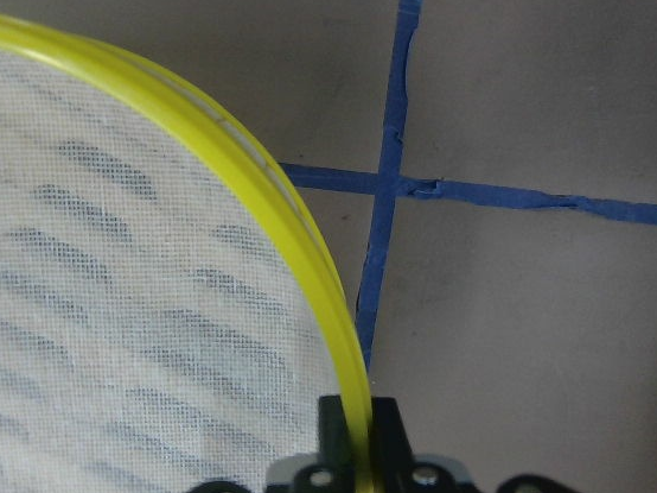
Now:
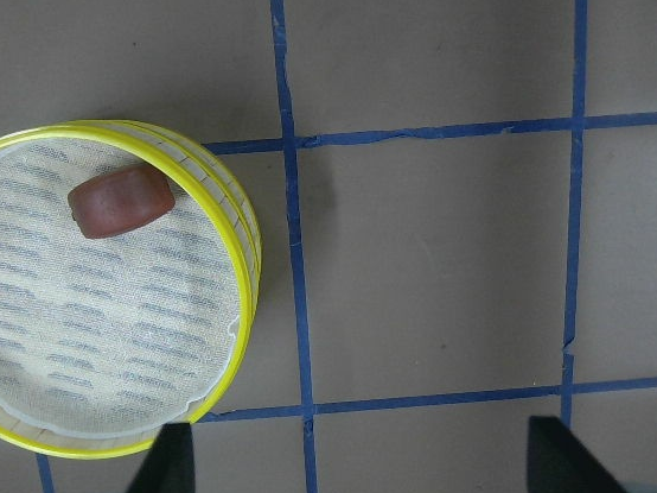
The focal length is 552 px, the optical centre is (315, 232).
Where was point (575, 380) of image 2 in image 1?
out of view
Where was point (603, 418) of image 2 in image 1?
out of view
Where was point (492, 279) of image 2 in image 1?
[652, 452]
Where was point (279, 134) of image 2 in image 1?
[374, 167]
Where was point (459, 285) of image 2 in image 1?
[602, 455]
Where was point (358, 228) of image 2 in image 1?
[469, 344]
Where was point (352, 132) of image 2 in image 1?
[496, 185]
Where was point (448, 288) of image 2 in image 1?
[585, 456]
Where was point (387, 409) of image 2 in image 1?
out of view
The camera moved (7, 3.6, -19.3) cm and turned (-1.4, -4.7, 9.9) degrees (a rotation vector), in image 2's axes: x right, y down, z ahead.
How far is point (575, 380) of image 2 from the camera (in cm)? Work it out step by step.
In image 1: out of view, so can't triangulate
Depth ≈ 49.8 cm
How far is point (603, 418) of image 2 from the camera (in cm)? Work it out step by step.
In image 1: out of view, so can't triangulate
Depth ≈ 50.7 cm
